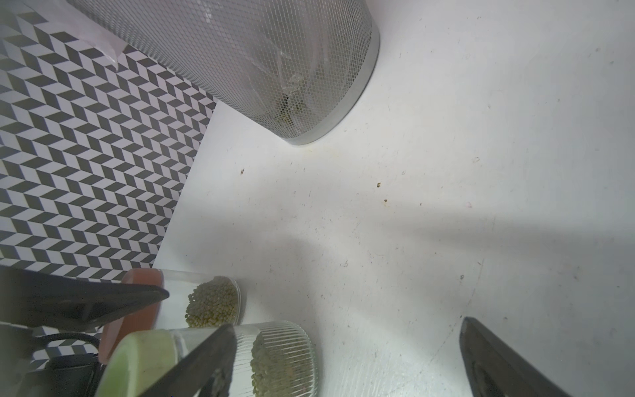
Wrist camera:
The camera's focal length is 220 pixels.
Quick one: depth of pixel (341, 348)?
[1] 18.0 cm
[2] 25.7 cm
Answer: 1
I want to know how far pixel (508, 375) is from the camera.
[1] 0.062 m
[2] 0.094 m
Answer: 1
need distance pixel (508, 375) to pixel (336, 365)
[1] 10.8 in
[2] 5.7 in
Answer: 2
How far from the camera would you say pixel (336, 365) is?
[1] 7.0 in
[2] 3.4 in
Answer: 1
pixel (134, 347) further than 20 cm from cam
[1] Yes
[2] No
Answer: 2
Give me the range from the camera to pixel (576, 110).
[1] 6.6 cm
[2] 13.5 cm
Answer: 2
